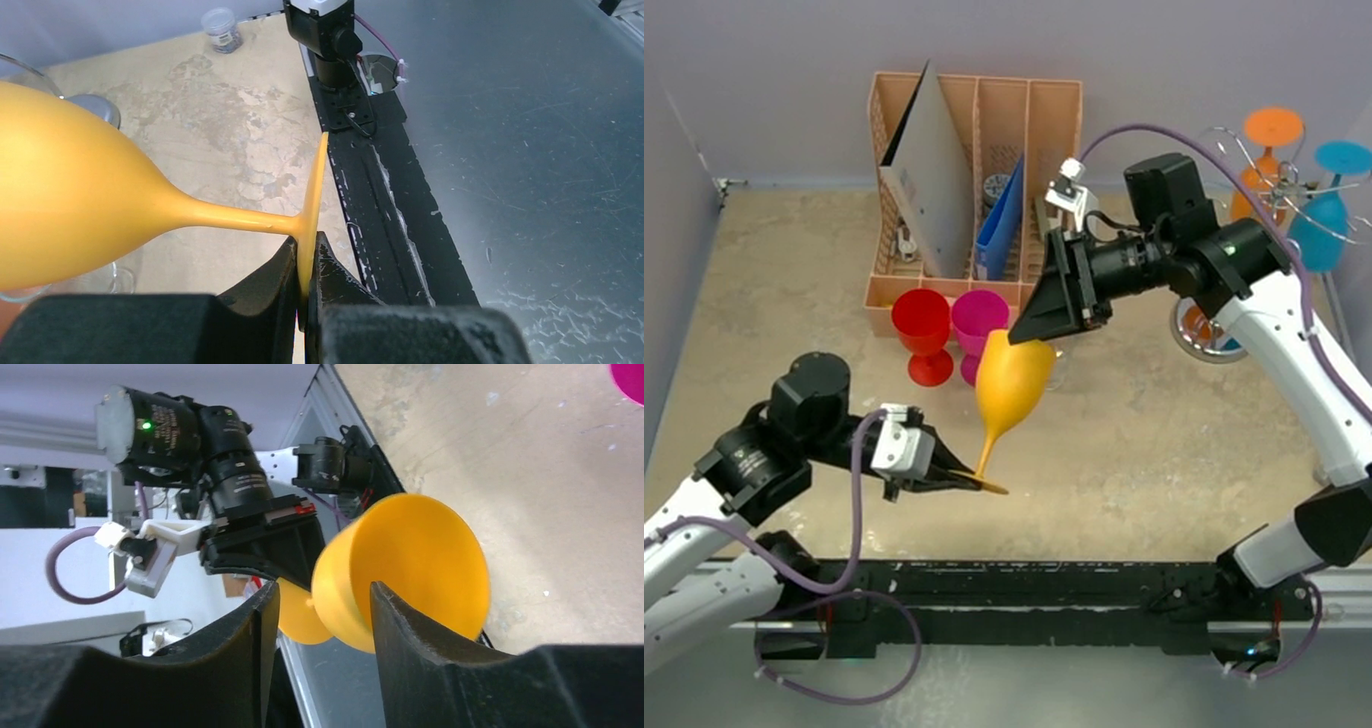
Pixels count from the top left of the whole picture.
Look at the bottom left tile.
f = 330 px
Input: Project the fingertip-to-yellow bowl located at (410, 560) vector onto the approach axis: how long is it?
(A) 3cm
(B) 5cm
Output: (A) 3cm
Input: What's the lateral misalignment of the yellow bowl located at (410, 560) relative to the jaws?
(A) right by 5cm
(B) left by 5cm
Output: (A) right by 5cm
